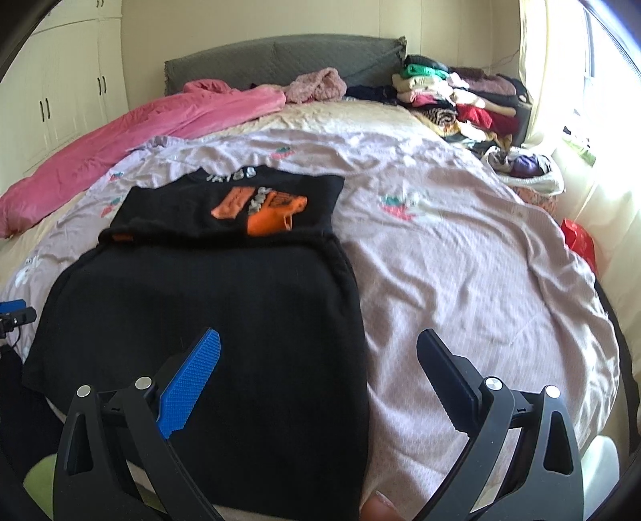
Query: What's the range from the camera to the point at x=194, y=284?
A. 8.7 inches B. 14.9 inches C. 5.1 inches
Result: A.
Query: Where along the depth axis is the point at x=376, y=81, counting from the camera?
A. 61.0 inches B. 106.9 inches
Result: A.
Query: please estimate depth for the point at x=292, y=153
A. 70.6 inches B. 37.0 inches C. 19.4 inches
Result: C.
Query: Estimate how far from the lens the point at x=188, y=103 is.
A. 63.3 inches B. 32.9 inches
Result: B.
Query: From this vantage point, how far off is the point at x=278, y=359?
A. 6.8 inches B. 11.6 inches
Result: A.
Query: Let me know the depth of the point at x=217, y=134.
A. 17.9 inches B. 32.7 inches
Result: B.
